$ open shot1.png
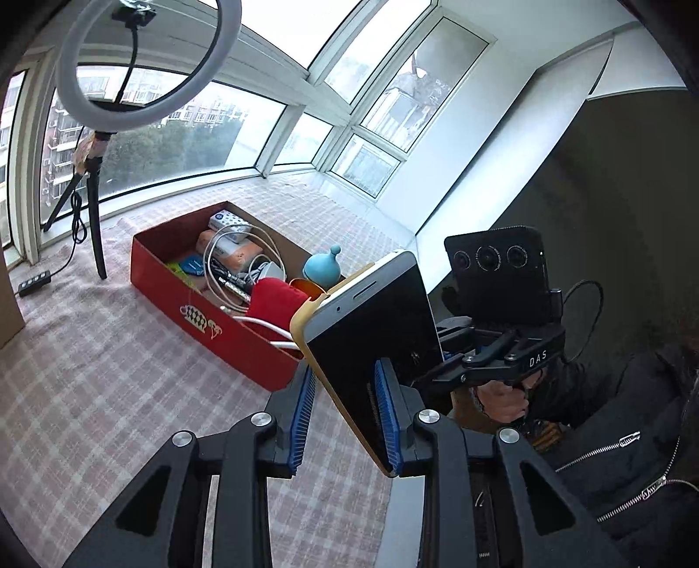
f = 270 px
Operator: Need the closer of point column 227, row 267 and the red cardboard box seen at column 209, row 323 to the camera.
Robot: The red cardboard box seen at column 209, row 323 is nearer the lens.
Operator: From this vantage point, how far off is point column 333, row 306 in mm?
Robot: Depth: 113 mm.
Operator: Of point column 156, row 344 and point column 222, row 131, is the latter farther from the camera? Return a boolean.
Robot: True
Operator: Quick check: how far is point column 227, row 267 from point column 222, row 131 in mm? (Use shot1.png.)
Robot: Straight line: 484 mm.
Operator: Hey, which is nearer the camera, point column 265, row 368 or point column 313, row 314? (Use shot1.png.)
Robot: Point column 313, row 314, I think.
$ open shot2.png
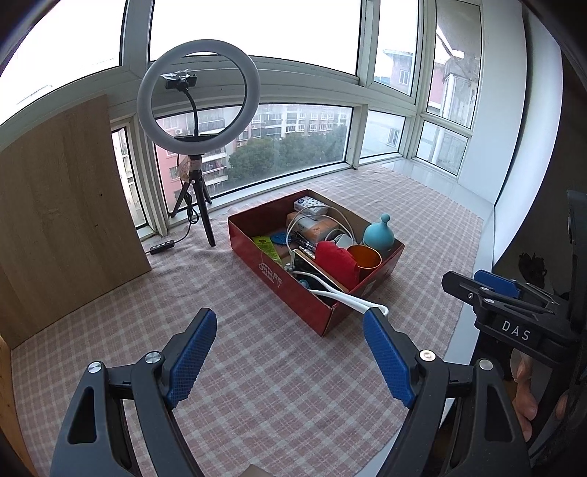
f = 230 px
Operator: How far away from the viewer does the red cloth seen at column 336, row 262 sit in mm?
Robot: 375 mm or so.
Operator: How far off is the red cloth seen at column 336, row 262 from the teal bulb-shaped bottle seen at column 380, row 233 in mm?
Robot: I get 118 mm.
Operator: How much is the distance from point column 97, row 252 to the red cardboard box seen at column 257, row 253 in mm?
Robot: My estimate is 356 mm.
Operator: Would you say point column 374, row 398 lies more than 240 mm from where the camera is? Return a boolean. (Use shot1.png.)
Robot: False
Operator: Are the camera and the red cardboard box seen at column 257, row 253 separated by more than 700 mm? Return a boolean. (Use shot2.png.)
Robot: False
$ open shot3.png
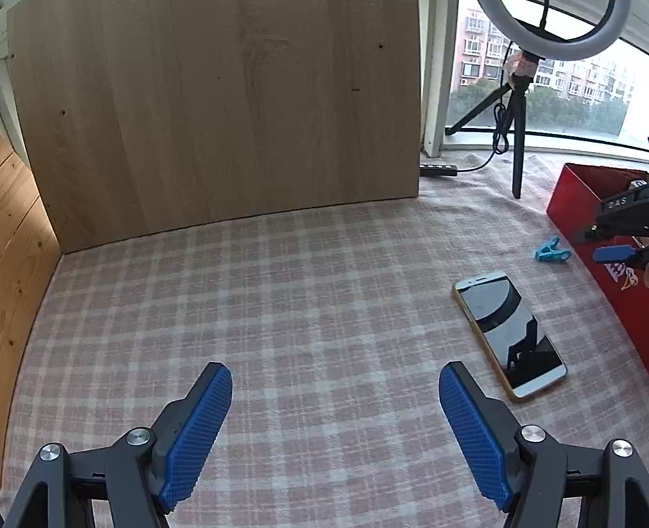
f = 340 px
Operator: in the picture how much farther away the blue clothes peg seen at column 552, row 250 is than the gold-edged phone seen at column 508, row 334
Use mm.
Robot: About 68 mm further away.
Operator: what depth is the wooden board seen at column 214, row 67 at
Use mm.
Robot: About 326 mm from the camera.
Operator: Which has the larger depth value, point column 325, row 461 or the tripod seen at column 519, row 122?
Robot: The tripod seen at column 519, row 122 is more distant.
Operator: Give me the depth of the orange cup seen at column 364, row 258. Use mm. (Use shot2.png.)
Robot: Roughly 439 mm.
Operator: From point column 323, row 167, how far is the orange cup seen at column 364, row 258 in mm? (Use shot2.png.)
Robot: Best guess: 651 mm.
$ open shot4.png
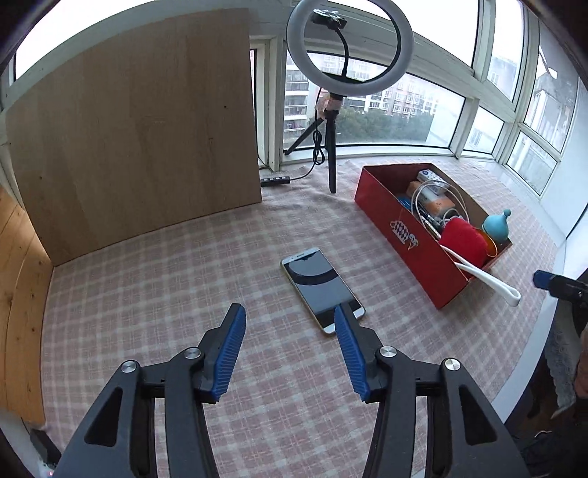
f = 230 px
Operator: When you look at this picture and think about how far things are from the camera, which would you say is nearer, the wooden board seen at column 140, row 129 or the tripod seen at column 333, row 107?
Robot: The wooden board is closer.
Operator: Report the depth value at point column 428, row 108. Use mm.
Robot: Maybe 615 mm.
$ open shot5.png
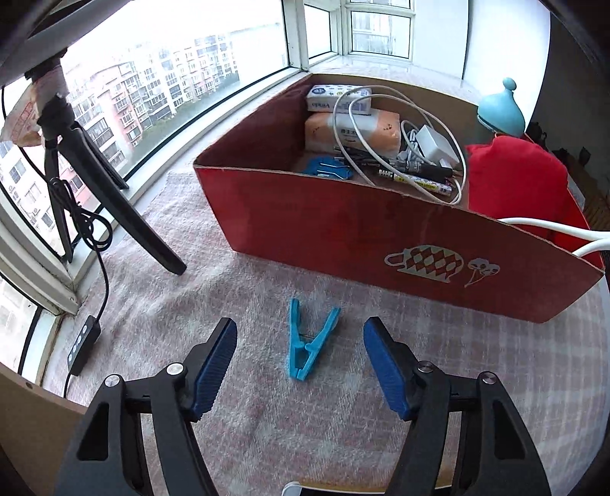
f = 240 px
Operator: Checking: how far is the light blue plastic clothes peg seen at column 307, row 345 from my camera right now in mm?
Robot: That's 134 mm.
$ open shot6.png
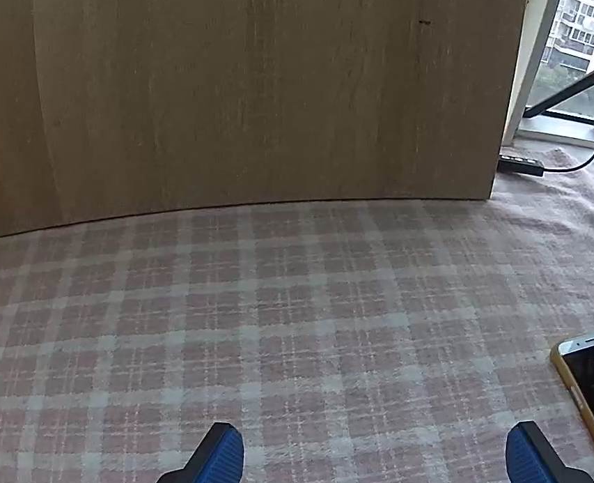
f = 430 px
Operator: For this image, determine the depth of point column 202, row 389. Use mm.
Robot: Its depth is about 230 mm.
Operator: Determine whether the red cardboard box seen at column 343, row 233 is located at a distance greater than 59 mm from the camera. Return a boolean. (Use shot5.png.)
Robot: True
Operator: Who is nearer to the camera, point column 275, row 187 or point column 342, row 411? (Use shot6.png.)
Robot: Pretty sure it's point column 342, row 411.
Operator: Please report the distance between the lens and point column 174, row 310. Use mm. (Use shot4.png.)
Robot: Maybe 299 mm.
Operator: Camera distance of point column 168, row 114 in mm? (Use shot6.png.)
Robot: Maybe 308 mm.
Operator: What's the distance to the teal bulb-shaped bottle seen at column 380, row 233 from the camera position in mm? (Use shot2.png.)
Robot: That's 414 mm.
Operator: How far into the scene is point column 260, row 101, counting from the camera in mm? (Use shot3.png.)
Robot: 358 mm from the camera.
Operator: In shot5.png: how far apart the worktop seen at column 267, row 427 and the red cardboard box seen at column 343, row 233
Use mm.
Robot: About 127 mm, straight-line.
